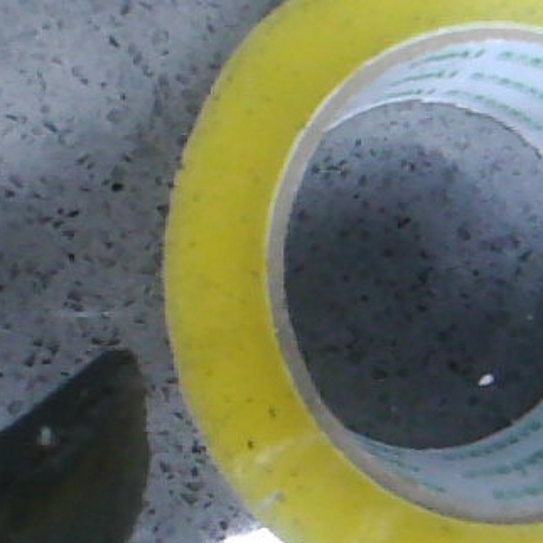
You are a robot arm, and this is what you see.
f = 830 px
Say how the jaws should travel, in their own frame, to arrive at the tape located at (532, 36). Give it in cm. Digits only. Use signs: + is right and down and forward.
[+3.0, -5.0, +4.4]
